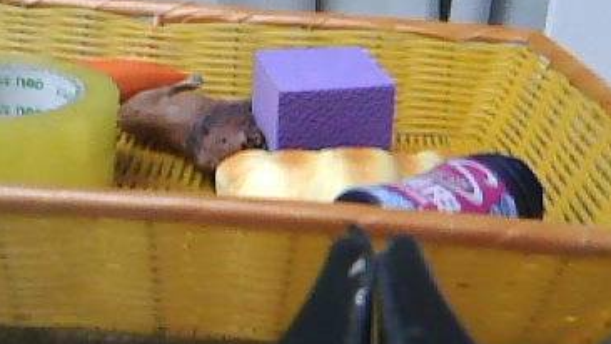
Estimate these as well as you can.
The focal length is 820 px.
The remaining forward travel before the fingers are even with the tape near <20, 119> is 20.4 centimetres.
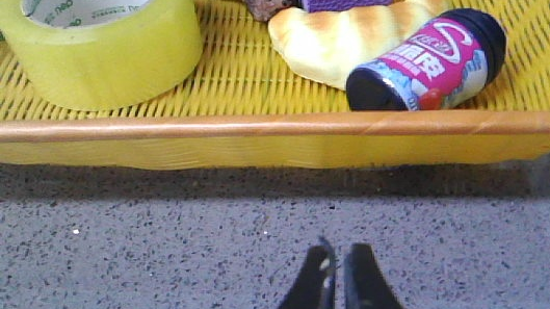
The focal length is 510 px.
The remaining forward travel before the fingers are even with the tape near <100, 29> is 19.3 centimetres.
